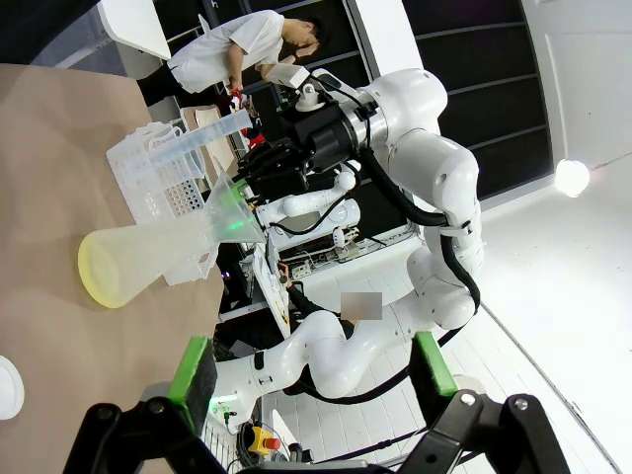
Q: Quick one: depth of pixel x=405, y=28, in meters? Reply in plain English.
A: Seen from the camera, pixel x=405, y=28 lies at a depth of 3.653 m.
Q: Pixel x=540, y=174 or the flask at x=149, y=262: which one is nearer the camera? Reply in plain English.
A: The nearer to the camera, of pixel x=540, y=174 and the flask at x=149, y=262, is the flask at x=149, y=262.
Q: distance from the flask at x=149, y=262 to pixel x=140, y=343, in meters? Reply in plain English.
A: The flask at x=149, y=262 and pixel x=140, y=343 are 0.141 m apart.
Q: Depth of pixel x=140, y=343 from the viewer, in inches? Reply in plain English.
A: The depth of pixel x=140, y=343 is 17.9 in.
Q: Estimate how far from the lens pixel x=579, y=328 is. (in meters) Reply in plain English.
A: The range from the camera to pixel x=579, y=328 is 2.654 m.
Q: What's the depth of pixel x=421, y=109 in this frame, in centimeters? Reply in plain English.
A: Pixel x=421, y=109 has a depth from the camera of 45.2 cm.
